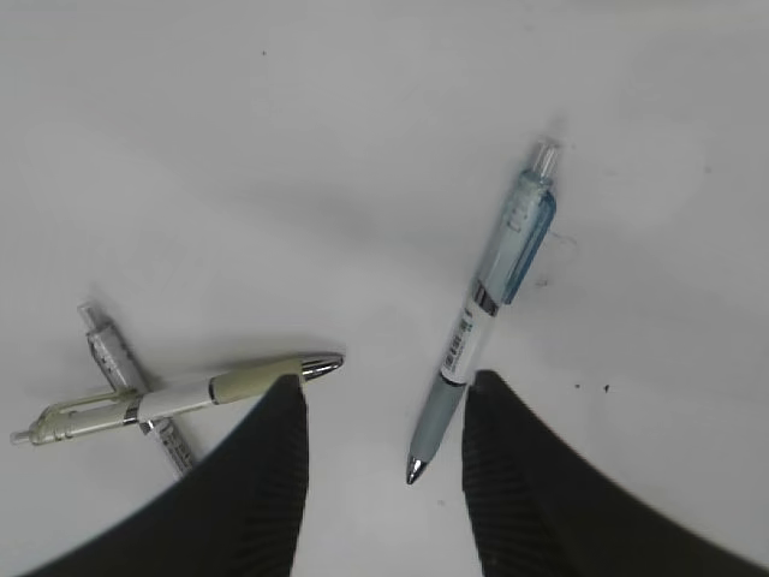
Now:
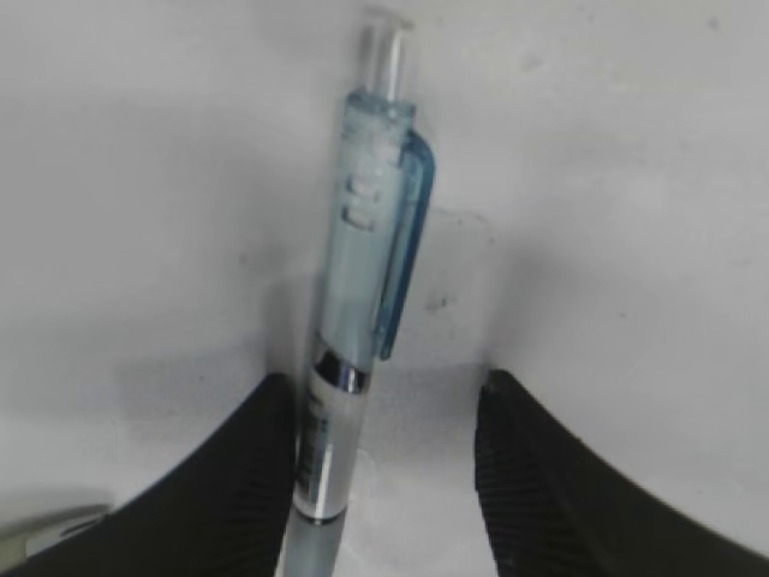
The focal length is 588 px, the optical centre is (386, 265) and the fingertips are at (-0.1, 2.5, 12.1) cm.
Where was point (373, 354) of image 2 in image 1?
[502, 298]
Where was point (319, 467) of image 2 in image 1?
[460, 351]
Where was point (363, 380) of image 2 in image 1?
[495, 309]
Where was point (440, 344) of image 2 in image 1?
[537, 302]
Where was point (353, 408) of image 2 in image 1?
[488, 322]
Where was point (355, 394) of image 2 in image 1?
[489, 315]
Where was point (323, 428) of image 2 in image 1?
[469, 329]
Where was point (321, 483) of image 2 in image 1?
[459, 361]
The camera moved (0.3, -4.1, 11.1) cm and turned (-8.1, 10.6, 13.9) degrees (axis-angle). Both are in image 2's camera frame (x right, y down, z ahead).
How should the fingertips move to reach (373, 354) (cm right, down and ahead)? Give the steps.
Same point in image 1: (502, 298)
Lens distortion: small
With the camera's turn undone = (502, 298) rotated by (8.1, -10.6, -13.9) degrees = (387, 200)
Shift in y = 200 - 354 = -154 px
Pixels from centre = 200 - 265 = -65 px
Depth = (focal length * move down - pixels from centre * move ahead) / shift = (588 * (-4.1) - (-65) * 11.1) / (-154) = (-2410.8 - (-721.5)) / (-154) = -1689.3 / (-154) = 11.0 cm
Right of the camera = (x - centre x) * depth / focal length = (373 - 386) * 11.0 / 588 = -0.2 cm
Down from the camera = (y - centre y) * depth / focal length = (354 - 265) * 11.0 / 588 = 1.7 cm
From the fingertips = (right, down, depth) - fingertips = (-0.2, 1.7, 11.0) - (-0.1, 2.5, 12.1) = (-0.1, -0.8, -1.1) cm
Is that point where the fingertips would close? maybe
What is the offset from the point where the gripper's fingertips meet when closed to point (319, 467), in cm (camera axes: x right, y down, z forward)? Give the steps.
Same point in image 1: (460, 351)
Lens distortion: small
With the camera's turn undone = (460, 351) rotated by (8.1, -10.6, -13.9) degrees = (360, 261)
Shift in y = 261 - 467 = -206 px
Pixels from centre = 261 - 265 = -4 px
Depth = (focal length * move down - pixels from centre * move ahead) / shift = (588 * (-4.1) - (-4) * 11.1) / (-206) = (-2410.8 - (-44.4)) / (-206) = -2366.4 / (-206) = 11.5 cm
Right of the camera = (x - centre x) * depth / focal length = (319 - 386) * 11.5 / 588 = -1.3 cm
Down from the camera = (y - centre y) * depth / focal length = (467 - 265) * 11.5 / 588 = 4.0 cm
From the fingertips = (right, down, depth) - fingertips = (-1.3, 4.0, 11.5) - (-0.1, 2.5, 12.1) = (-1.2, 1.5, -0.6) cm
Is that point where the fingertips would close? maybe
